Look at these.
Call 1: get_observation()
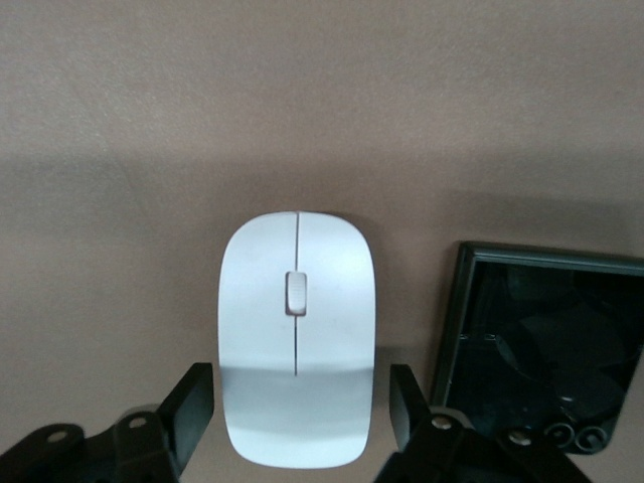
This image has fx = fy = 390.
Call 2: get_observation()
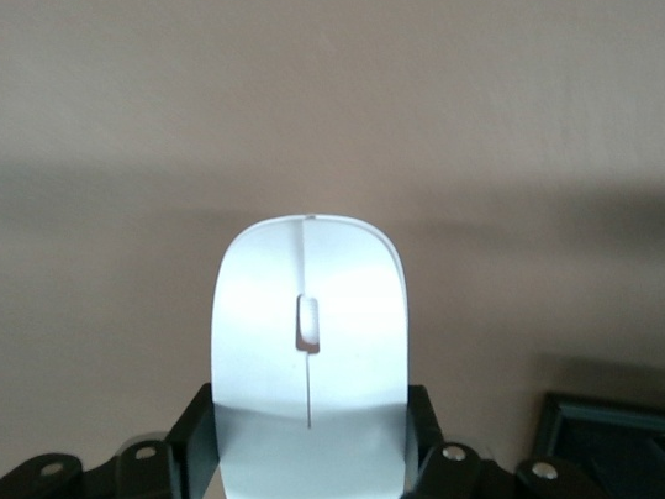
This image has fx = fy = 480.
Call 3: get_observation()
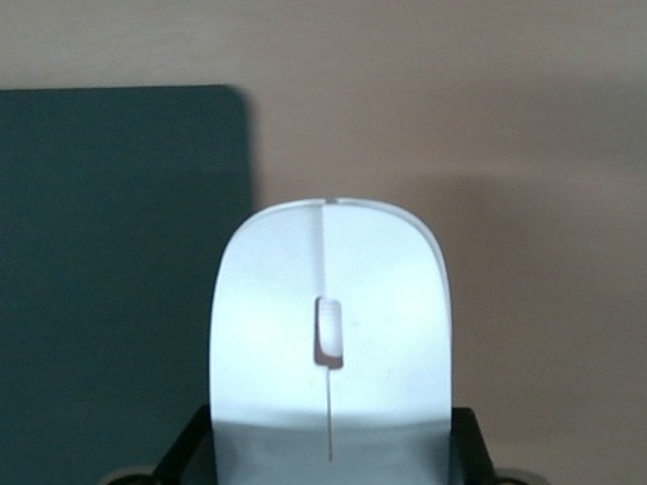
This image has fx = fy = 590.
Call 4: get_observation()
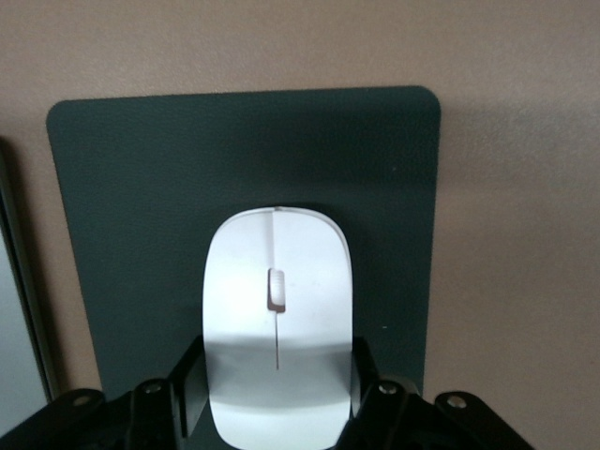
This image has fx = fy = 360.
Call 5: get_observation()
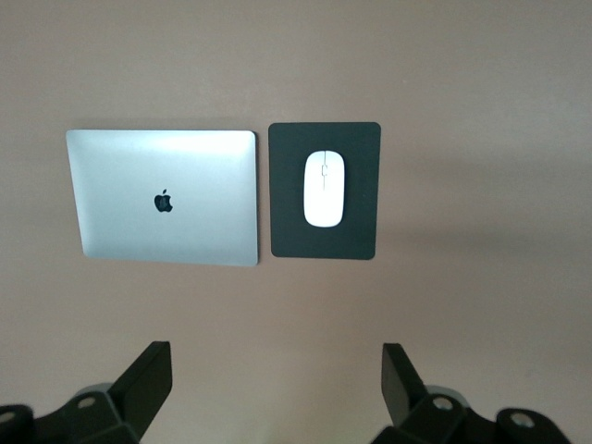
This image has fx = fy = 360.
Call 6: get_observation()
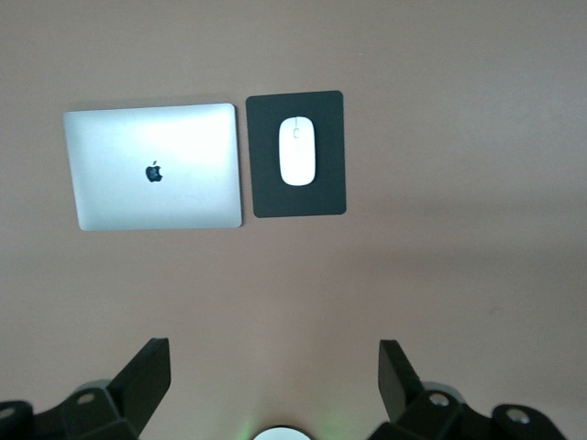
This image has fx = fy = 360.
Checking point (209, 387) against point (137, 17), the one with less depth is point (137, 17).
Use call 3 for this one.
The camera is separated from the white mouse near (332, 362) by 14 cm.
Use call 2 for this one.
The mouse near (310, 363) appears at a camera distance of 14 cm.
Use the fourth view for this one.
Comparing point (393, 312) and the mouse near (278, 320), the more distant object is point (393, 312).
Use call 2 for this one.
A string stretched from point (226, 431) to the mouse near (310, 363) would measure 3 cm.
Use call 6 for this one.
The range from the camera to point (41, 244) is 66 cm.
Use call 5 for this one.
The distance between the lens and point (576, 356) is 57 cm.
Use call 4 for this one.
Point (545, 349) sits 18 cm from the camera.
